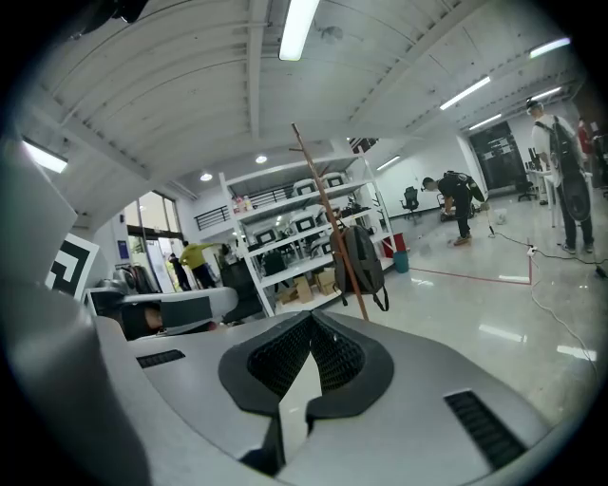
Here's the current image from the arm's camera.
dist the spot at <417, 162> to the bag at <359, 262> in feet? -> 17.5 ft
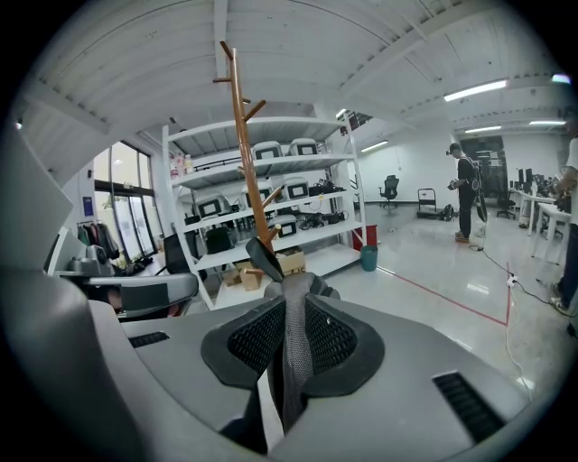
dist the rack at <246, 171> to the spot at <327, 221> in feet? -> 4.8 ft
